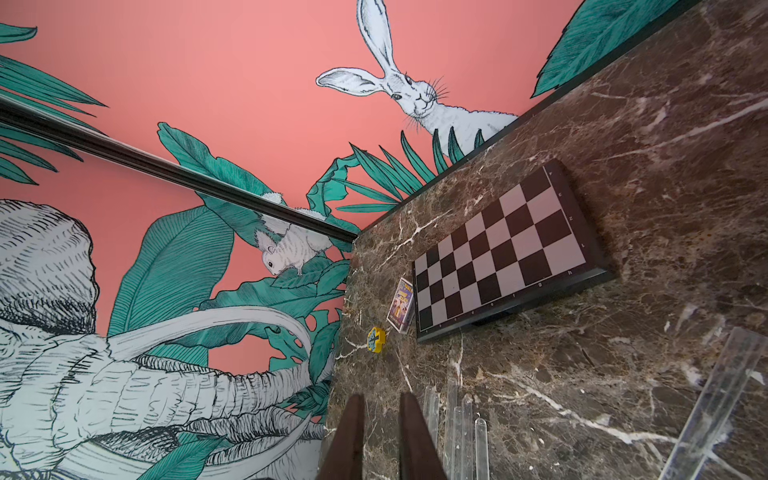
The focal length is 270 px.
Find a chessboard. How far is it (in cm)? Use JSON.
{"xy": [524, 255], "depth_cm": 32.3}
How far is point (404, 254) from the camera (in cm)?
60.6
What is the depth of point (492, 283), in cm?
35.1
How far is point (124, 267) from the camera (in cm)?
62.2
